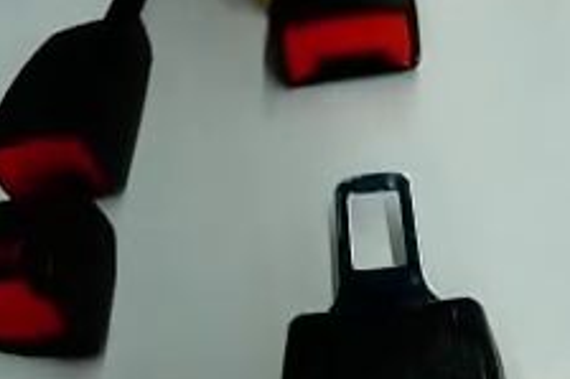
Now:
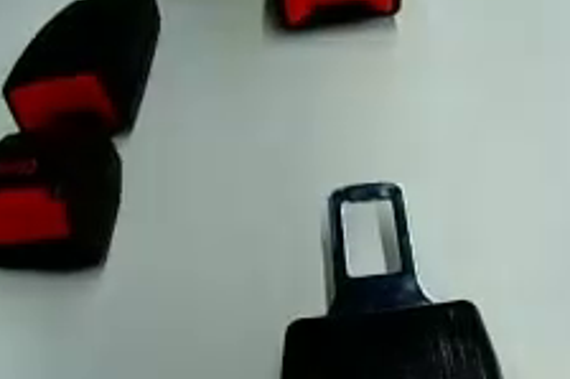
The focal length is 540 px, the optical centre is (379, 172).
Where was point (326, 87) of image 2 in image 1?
[336, 140]
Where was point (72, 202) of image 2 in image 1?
[61, 297]
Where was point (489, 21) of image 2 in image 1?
[517, 53]
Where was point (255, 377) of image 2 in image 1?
out of view
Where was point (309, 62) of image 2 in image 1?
[316, 107]
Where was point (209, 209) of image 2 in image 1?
[211, 291]
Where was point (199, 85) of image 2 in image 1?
[195, 135]
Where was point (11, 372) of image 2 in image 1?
out of view
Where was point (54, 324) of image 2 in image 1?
out of view
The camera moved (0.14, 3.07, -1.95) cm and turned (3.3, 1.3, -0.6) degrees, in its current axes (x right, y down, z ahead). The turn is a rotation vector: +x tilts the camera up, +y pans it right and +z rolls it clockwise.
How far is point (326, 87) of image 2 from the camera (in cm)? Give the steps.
In image 1: (336, 140)
Lens distortion: small
Without the rotation = (336, 140) rotated by (-3.3, -1.3, 0.6) degrees = (324, 171)
Parallax in y = 171 - 87 = 84 px
Pixels from centre = 171 - 172 = -1 px
Depth = (focal length * move down - pixels from centre * move ahead) / parallax = (540 * 3.07 - (-1) * (-1.95)) / 84 = (1657.8 - 1.95) / 84 = 1655.85 / 84 = 19.7 cm
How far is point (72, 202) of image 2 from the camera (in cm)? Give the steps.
In image 1: (61, 297)
Lens distortion: too large to triangulate
Depth: about 13.9 cm
